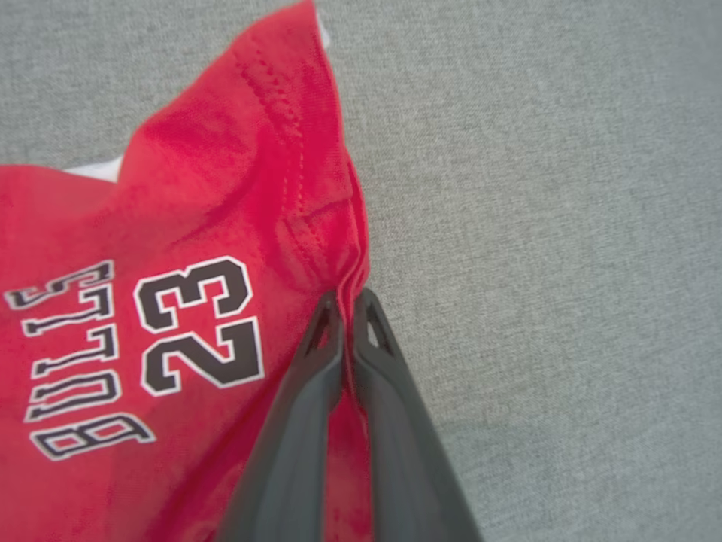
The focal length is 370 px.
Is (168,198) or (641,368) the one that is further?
(641,368)

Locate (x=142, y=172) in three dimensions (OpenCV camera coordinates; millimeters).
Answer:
(-64, -29, 103)

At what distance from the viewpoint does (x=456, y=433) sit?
0.14 meters

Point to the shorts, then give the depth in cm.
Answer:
(1, 264), 9.5 cm

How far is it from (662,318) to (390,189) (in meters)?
0.13

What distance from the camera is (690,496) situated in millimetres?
171

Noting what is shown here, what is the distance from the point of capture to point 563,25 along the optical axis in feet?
0.55

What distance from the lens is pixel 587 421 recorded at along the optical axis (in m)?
0.15

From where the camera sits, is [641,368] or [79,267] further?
[641,368]

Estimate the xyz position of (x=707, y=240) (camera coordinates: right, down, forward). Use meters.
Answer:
(0.160, -0.014, 0.177)

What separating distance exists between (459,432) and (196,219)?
120mm

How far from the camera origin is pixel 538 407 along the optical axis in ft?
0.49

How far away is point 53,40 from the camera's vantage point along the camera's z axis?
0.12 m

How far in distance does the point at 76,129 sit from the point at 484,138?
0.15m

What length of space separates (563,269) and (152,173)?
0.508ft

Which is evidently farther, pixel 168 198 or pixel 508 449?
pixel 508 449

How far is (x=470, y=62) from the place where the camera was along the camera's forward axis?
15.4 cm

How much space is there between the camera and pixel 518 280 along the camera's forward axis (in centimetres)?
15.0
